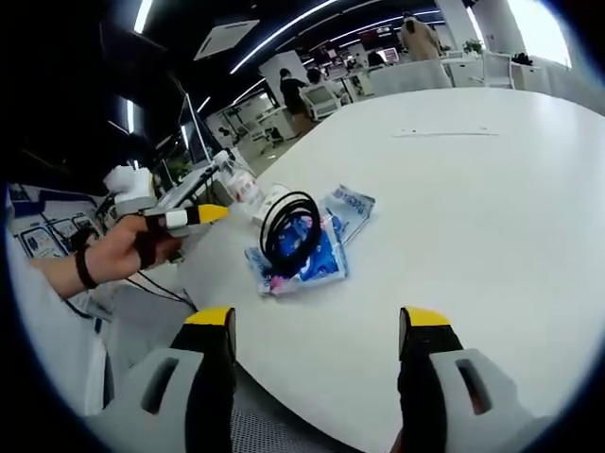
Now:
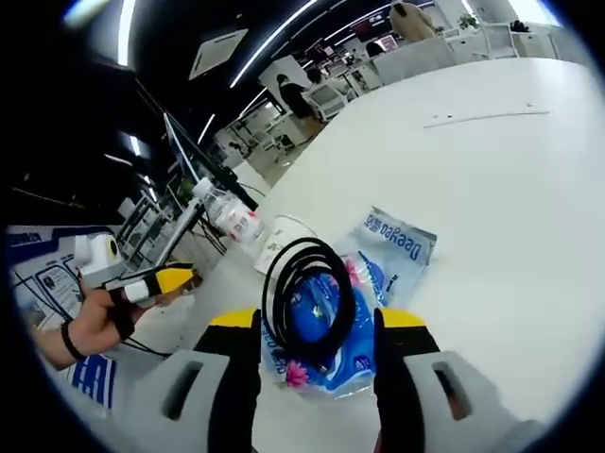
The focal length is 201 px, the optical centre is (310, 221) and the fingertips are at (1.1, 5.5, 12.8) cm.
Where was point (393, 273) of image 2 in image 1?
[347, 221]
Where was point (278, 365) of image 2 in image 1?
[265, 281]
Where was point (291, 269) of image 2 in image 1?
[282, 214]
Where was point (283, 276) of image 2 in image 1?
[276, 218]
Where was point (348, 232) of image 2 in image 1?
[321, 199]
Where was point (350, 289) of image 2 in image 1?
[319, 227]
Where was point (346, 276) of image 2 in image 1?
[317, 217]
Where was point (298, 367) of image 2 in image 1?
[279, 279]
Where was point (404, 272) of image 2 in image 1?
[353, 221]
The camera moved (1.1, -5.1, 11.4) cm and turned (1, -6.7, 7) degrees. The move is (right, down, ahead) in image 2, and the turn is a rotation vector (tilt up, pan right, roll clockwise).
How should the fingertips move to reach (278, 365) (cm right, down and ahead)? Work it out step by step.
Same point in image 1: (265, 281)
Lens distortion: too large to triangulate
Depth ≈ 16.1 cm
Right of the camera ≈ -3.2 cm
Down from the camera ≈ 14.5 cm
From the fingertips = (right, down, depth) − fingertips = (-3.2, 14.5, 16.1) − (1.1, 5.5, 12.8) = (-4.3, 9.0, 3.3) cm
If I closed now, would that point be between the fingertips? no
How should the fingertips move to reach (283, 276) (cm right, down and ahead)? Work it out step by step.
Same point in image 1: (276, 218)
Lens distortion: small
With the camera's turn undone = (276, 218) rotated by (-1, 6.7, -7) degrees = (300, 224)
Shift in y = 224 − 276 = -52 px
Pixels from centre = 224 − 221 = 3 px
Depth = (focal length × move down − pixels from centre × move ahead) / shift = (201 × (-5.1) − 3 × 11.4) / (-52) = (-1025.1 − 34.2) / (-52) = -1059.3 / (-52) = 20.4 cm
Right of the camera ≈ -2.9 cm
Down from the camera ≈ 5.9 cm
From the fingertips = (right, down, depth) − fingertips = (-2.9, 5.9, 20.4) − (1.1, 5.5, 12.8) = (-4.0, 0.4, 7.6) cm
If I closed now, would that point be between the fingertips? no
